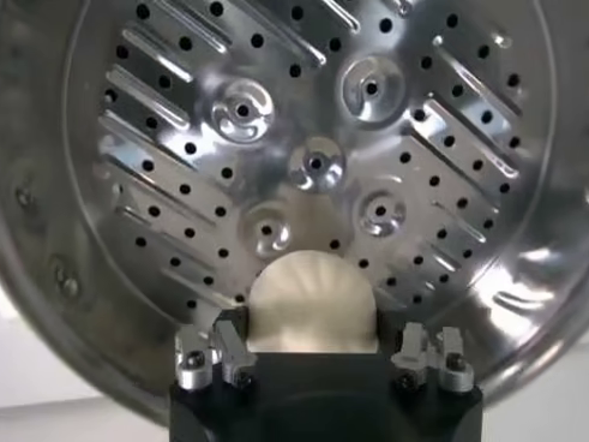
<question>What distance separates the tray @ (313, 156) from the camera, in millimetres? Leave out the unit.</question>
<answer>231</answer>
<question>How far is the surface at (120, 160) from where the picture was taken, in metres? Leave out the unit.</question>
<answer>0.226</answer>
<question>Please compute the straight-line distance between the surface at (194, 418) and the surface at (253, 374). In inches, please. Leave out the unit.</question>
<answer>1.1</answer>
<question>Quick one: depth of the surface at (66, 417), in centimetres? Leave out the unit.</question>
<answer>47.0</answer>
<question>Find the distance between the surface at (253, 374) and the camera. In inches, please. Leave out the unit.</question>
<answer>5.9</answer>
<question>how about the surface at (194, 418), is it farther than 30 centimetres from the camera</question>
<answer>No</answer>
